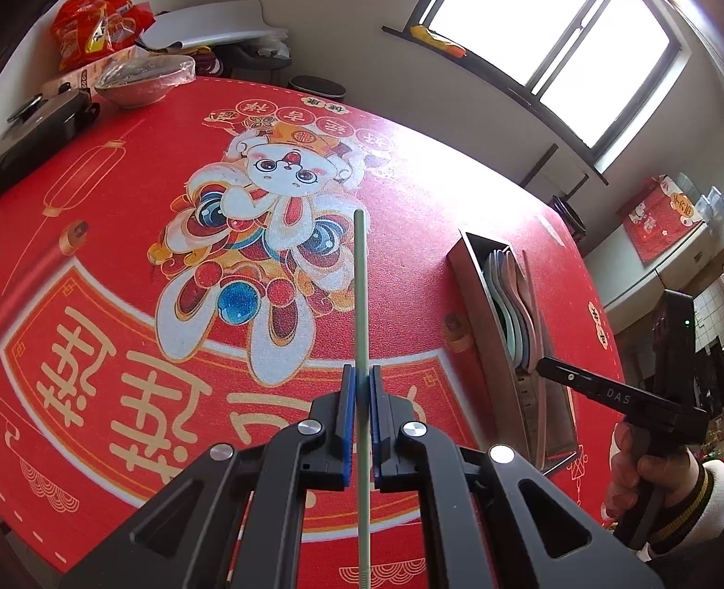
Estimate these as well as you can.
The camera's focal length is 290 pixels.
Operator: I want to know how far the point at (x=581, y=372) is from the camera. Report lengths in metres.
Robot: Approx. 0.178m.
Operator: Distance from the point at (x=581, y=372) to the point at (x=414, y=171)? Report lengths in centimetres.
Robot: Approx. 38.0cm.
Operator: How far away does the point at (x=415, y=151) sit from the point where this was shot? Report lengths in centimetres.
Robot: Approx. 48.4cm.
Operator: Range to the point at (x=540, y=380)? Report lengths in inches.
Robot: Approx. 10.1in.
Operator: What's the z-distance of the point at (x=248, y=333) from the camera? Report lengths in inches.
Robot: Approx. 7.9in.
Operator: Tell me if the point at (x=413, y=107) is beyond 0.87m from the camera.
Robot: Yes.
